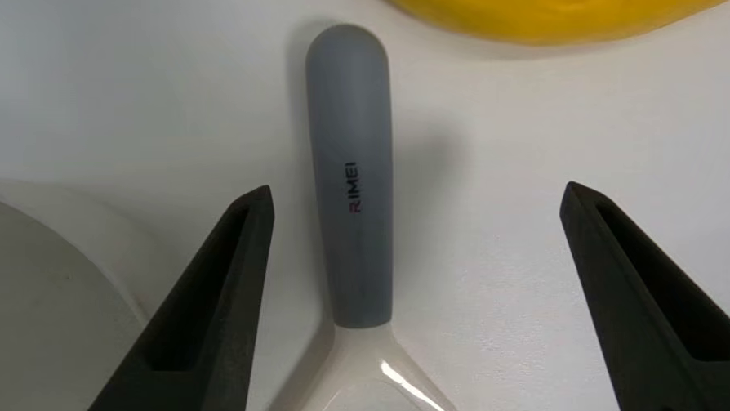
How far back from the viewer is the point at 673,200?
0.18 metres

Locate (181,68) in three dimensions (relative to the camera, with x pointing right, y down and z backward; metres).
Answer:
(-0.055, -0.042, -0.163)

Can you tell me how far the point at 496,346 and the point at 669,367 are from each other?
10.3cm

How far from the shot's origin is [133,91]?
0.16 metres

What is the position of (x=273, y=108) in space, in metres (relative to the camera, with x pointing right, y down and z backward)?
(-0.028, -0.030, -0.166)

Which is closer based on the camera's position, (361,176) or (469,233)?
(361,176)

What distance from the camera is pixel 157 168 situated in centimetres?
16.3

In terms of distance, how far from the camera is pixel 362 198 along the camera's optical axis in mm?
149

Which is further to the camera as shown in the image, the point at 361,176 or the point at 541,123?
the point at 541,123

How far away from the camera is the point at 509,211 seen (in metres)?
0.17

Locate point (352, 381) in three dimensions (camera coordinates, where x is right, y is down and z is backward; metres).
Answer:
(-0.004, 0.057, -0.169)

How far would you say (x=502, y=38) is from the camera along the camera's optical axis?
154 mm

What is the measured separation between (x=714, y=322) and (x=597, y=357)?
107 mm

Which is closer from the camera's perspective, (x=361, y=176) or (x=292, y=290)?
(x=361, y=176)

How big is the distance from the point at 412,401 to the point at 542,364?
4.7cm

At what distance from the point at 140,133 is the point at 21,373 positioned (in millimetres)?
79

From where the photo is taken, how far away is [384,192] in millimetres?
152

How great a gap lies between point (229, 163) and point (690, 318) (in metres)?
0.13

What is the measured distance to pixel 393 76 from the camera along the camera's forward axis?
0.17 m

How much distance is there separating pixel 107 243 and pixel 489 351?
124mm

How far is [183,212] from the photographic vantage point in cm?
16.5
